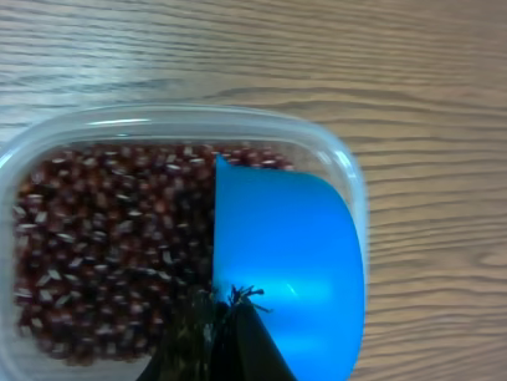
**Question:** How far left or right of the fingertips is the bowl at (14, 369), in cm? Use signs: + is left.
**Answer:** 7.5

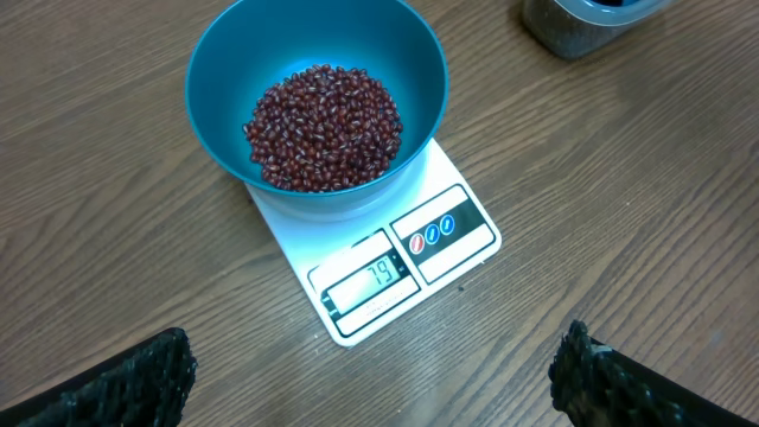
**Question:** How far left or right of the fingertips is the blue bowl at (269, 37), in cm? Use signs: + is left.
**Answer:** 8.5

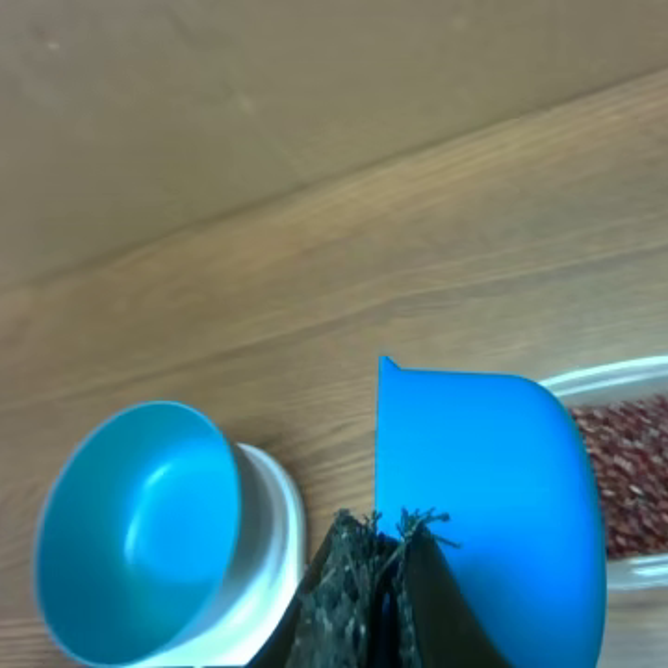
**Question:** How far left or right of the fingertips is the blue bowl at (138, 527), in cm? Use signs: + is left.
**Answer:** 20.1

